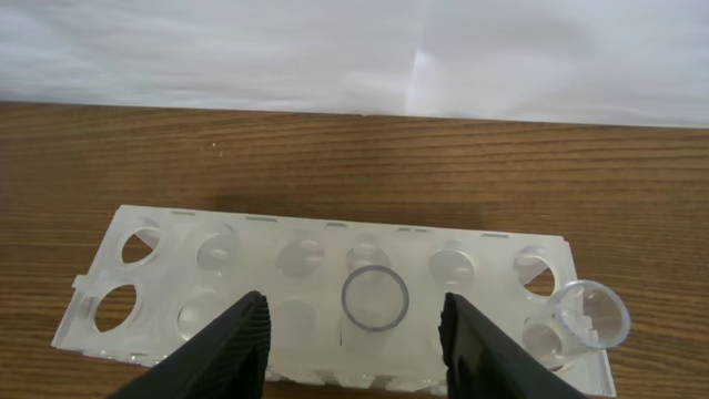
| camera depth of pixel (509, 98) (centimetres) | 27 |
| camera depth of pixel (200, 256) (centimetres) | 14 |
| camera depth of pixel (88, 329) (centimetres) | 13 |
